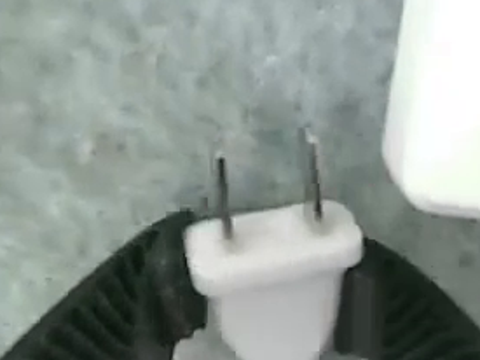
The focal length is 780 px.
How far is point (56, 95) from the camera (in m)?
0.11
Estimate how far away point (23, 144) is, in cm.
11.4
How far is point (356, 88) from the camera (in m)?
0.12
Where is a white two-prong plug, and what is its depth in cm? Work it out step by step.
Pixel: (269, 266)
Opposite edges: (215, 319), (356, 263)
Apparent size = sqrt((356 - 215)**2 + (319 - 263)**2) = 152 px
Real size ~ 2.1 cm
Distance = focal length * real size / apparent size = 780 * 2.1 / 152 = 10.8 cm
